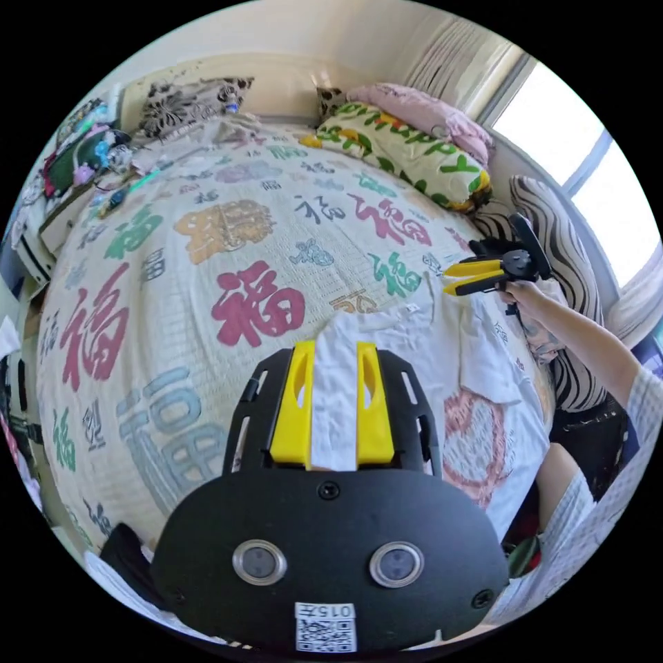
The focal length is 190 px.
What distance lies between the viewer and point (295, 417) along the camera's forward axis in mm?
74

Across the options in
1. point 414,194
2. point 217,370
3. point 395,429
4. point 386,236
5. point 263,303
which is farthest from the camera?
point 414,194

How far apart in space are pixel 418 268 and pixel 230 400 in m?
0.424

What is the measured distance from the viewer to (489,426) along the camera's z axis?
28.9cm

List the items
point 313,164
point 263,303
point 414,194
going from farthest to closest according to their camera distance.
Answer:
1. point 414,194
2. point 313,164
3. point 263,303

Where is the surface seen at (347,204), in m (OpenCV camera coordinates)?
(0.034, -0.348, 0.433)

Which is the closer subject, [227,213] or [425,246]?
[227,213]

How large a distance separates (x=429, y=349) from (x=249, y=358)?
28.0cm

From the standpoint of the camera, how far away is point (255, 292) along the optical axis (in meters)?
0.269

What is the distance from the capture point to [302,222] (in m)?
0.357

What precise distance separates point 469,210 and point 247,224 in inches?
44.05

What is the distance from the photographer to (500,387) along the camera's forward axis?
337mm

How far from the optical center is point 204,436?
0.581 feet

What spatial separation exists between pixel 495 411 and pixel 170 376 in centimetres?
55.9

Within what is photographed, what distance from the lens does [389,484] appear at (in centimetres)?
4.7

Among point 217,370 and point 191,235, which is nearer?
point 217,370

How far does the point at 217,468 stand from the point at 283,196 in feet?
1.761

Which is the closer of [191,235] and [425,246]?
[191,235]

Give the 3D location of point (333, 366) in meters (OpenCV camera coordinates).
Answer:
(-0.002, 0.037, 0.258)

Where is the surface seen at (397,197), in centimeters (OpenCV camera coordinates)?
(22.2, -50.0, 56.0)

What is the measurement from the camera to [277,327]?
25.8 centimetres

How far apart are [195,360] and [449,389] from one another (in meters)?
0.384

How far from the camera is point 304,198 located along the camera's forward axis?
400mm
